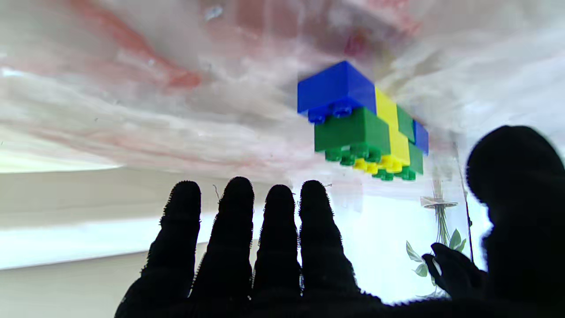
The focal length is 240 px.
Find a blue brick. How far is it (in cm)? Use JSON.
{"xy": [336, 92], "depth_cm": 11.8}
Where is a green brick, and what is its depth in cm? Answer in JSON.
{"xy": [352, 138], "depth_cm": 12.5}
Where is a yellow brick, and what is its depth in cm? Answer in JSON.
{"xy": [387, 114], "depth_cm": 14.7}
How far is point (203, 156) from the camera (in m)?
0.327
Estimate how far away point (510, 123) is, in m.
0.180
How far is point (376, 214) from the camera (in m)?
0.731
